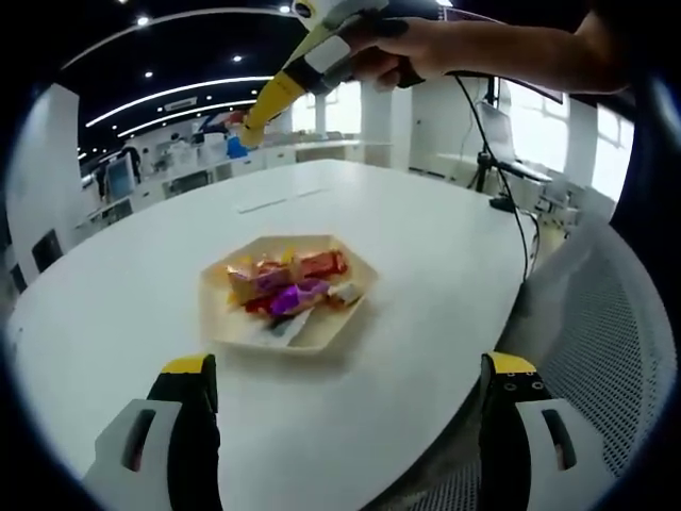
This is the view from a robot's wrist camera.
Q1. Find the distance between the spot at pixel (366, 365) and the camera. Answer in cm. Leave out the unit.
A1. 18.9

Q2. Please report the distance between the lens and the spot at pixel (354, 249). Answer in cm. Leave out the unit.
A2. 36.5

Q3. Give me the depth of the spot at pixel (297, 415). Answer in cm. Leave out the unit.
A3. 14.5

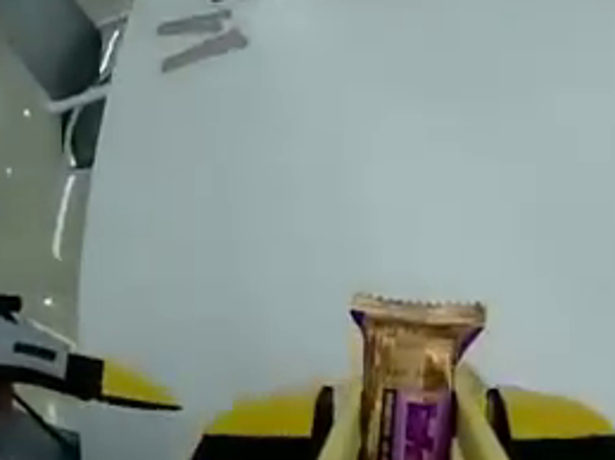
Q4. Find the distance between the spot at pixel (176, 439) and the camera. Answer in cm. Leave out the unit.
A4. 34.4

Q5. Please report the distance between the lens and the spot at pixel (335, 423). Answer in cm. Leave out the unit.
A5. 9.7

Q6. Give me the depth of the spot at pixel (186, 444). Answer in cm. Leave out the unit.
A6. 34.0

